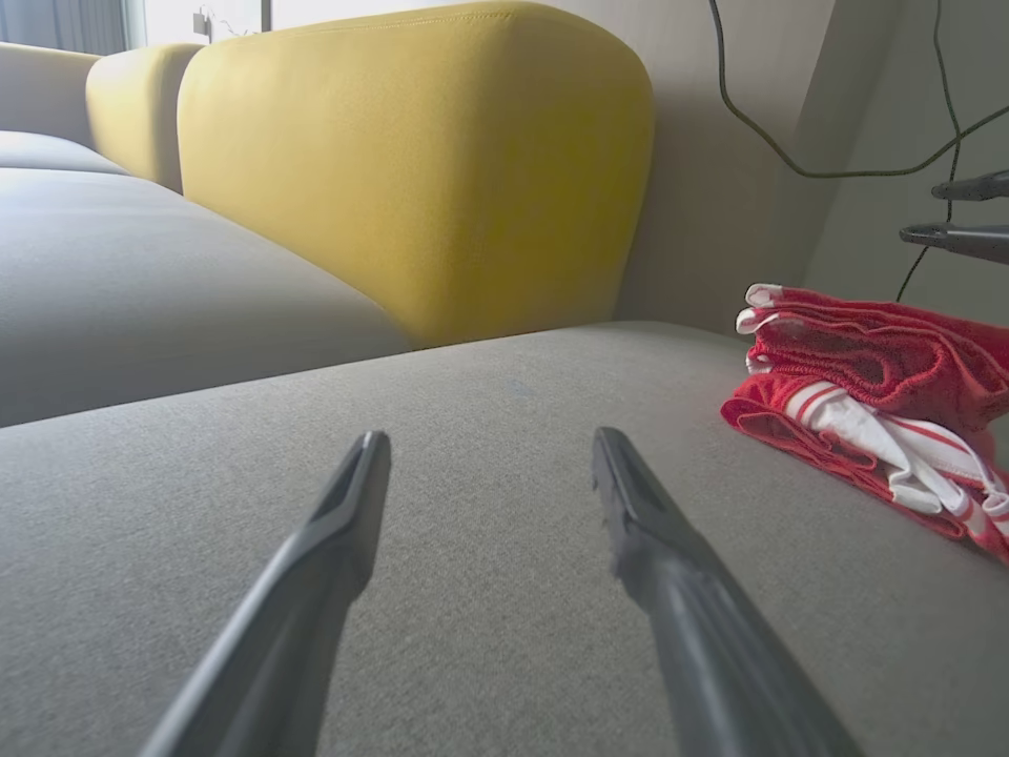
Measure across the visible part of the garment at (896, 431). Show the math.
Physical size ≈ 10.8 cm
Edge pixels: (882, 499), (924, 309)
Size in pixels = √((924 − 882)² + (499 − 309)²) = 195 px
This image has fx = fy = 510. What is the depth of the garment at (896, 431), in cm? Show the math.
Depth = focal length × physical size ÷ size in pixels = 510 × 10.8 ÷ 195 = 28.2 cm
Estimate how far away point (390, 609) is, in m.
0.17
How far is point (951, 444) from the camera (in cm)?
25.2
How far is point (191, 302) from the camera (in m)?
0.47
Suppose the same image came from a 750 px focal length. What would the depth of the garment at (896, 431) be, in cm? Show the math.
Depth = focal length × physical size ÷ size in pixels = 750 × 10.8 ÷ 195 = 41.5 cm
